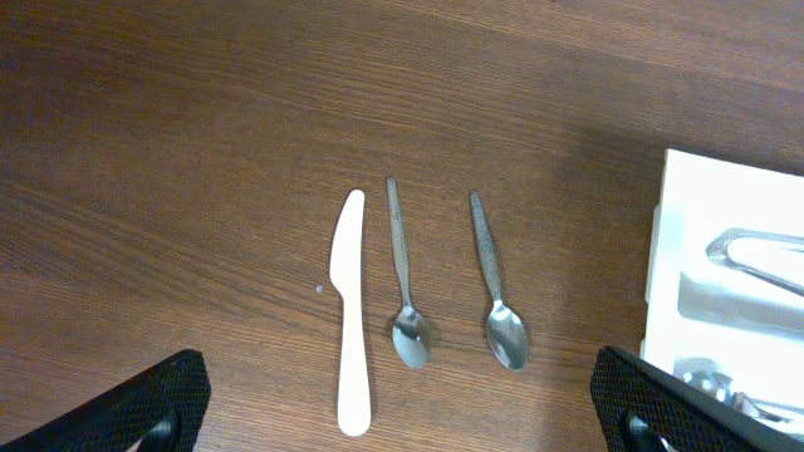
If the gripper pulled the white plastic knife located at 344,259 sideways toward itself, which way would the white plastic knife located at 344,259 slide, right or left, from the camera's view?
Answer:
Right.
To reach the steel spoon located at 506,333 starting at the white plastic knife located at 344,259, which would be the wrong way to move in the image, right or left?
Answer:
Left.
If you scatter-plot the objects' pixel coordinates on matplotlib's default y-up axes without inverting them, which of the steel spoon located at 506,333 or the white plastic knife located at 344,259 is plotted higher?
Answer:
The steel spoon.
